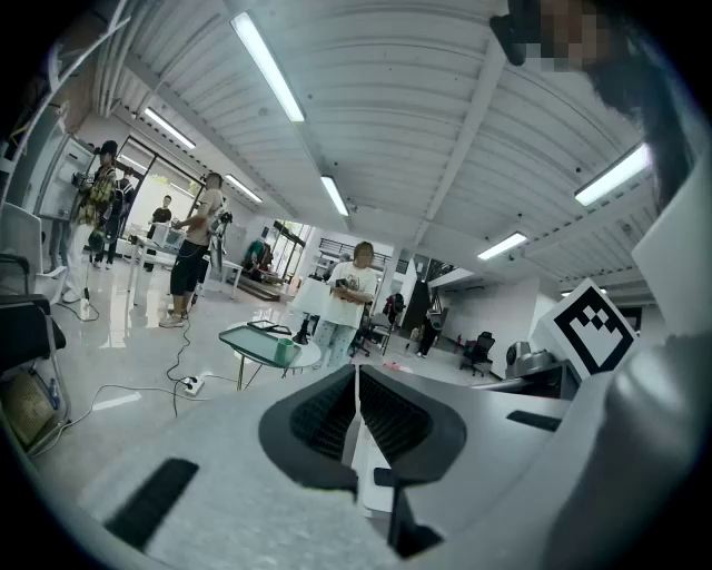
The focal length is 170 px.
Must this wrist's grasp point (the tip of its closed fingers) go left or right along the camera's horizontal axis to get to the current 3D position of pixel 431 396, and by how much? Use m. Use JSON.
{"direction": "right", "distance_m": 0.026}

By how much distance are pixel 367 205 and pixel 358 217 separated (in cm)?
76.9

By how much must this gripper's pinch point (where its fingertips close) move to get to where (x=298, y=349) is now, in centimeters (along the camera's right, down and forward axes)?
(-29.6, 27.1, 67.0)

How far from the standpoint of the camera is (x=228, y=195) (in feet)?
12.24

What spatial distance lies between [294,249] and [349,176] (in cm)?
288.8

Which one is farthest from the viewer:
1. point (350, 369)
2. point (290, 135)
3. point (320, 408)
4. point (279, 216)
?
point (279, 216)

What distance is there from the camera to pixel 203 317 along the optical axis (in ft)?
6.00

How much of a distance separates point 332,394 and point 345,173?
3.08 m

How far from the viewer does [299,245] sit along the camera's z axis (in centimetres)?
478.2

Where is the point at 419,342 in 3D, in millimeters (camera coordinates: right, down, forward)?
(1610, 1497, 4019)

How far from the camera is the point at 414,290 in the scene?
4649 millimetres

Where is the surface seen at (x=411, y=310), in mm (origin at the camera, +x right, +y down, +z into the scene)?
(1536, 745, 4610)

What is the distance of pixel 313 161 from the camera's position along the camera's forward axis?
6.938ft

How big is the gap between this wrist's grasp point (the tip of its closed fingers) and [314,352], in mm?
809

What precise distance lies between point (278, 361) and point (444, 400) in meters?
0.66

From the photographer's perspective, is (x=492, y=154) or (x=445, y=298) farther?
(x=445, y=298)

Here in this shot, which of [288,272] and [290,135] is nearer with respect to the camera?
[290,135]

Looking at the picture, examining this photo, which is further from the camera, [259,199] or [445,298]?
[445,298]

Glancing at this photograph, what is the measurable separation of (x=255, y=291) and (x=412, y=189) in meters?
4.29

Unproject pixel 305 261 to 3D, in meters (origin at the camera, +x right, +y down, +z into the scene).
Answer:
(-1.430, -0.634, 4.540)

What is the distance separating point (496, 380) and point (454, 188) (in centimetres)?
448.9

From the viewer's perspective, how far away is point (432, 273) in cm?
482.1

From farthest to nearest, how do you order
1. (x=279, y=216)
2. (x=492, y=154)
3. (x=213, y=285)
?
1. (x=279, y=216)
2. (x=213, y=285)
3. (x=492, y=154)

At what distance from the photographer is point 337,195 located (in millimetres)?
2632

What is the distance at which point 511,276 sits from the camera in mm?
3665

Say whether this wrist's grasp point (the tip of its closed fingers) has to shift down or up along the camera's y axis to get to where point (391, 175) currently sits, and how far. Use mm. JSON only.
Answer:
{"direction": "up", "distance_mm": 1681}

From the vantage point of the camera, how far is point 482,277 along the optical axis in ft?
14.14
